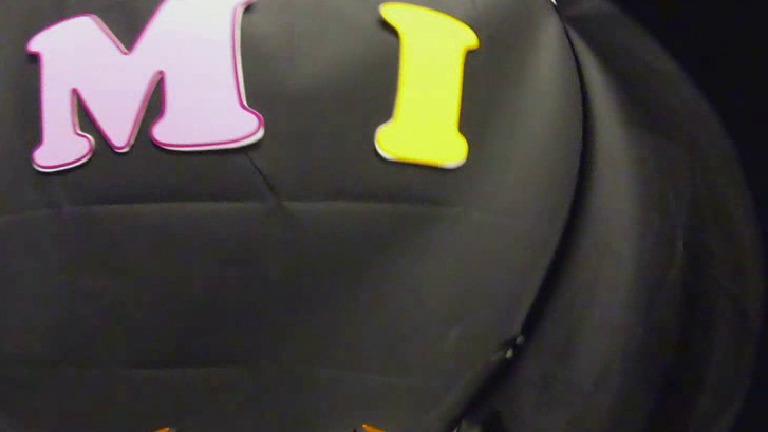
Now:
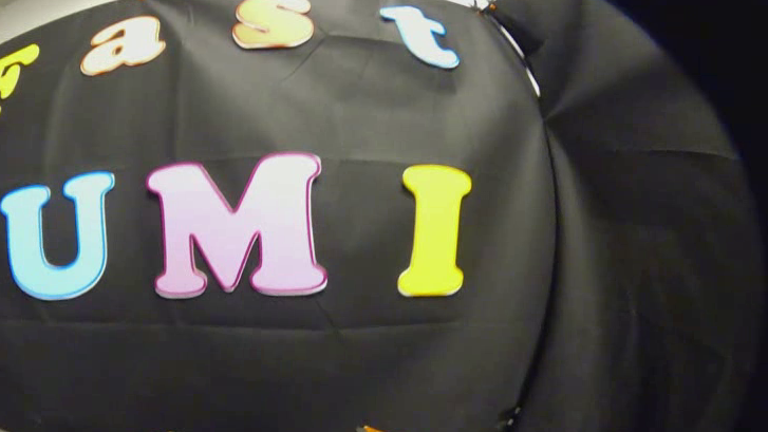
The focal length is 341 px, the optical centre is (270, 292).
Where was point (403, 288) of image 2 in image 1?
[381, 148]
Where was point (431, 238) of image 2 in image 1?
[423, 89]
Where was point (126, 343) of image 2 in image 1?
[12, 243]
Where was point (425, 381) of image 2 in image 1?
[409, 289]
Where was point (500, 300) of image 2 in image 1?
[514, 191]
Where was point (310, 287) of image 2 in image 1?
[238, 138]
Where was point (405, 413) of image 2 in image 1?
[379, 331]
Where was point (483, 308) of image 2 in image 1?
[491, 198]
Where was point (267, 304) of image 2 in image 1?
[183, 173]
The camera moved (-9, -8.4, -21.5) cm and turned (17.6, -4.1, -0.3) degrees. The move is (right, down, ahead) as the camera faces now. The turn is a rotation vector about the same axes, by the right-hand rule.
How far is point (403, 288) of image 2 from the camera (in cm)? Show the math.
In image 1: (381, 148)
Lens distortion: too large to triangulate
Depth by eye ≈ 68.6 cm
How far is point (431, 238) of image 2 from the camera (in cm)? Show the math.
In image 1: (423, 89)
Lens distortion: too large to triangulate
Depth by eye ≈ 66.3 cm
